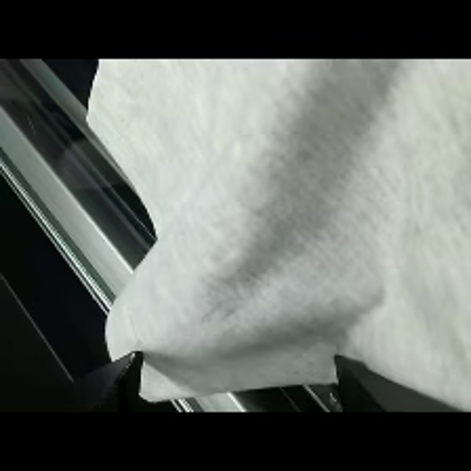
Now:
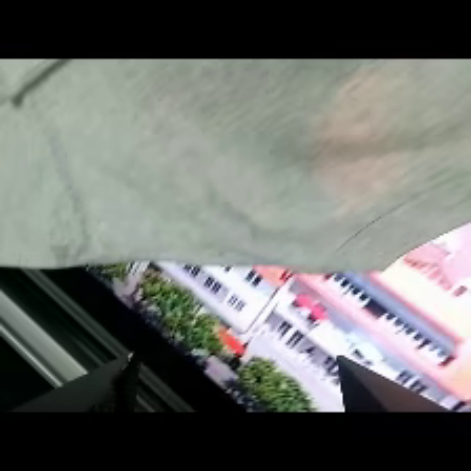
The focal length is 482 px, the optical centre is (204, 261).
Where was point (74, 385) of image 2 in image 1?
on the gripper
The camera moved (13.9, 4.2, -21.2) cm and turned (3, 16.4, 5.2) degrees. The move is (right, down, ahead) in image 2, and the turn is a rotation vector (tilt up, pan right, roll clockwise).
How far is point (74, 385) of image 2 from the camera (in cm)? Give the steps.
Same point in image 1: it moves with the camera, so can't triangulate
Depth by eye ≈ 15.4 cm
